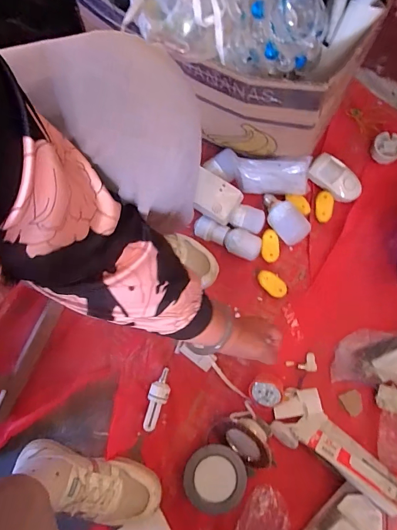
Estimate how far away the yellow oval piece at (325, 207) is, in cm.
70.3
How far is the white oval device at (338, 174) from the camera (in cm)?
71.4
